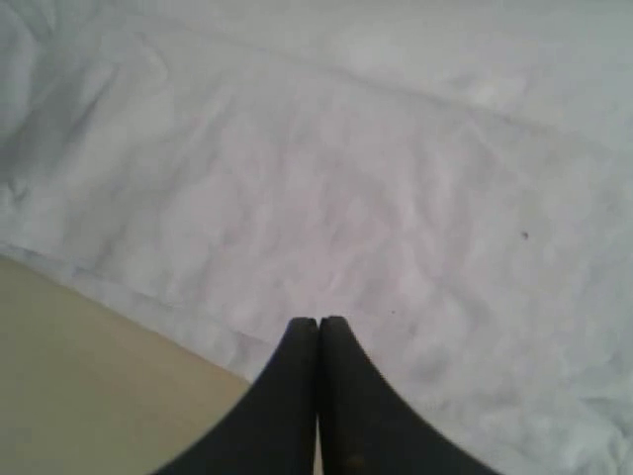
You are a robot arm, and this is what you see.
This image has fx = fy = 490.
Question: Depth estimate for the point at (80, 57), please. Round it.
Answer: approx. 20 centimetres

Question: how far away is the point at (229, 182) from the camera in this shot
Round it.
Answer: approx. 20 centimetres

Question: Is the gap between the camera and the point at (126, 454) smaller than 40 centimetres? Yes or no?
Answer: yes

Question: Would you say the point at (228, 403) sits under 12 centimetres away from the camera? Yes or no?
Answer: no

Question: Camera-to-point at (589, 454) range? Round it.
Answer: approx. 20 centimetres

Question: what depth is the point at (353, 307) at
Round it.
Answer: approx. 20 centimetres

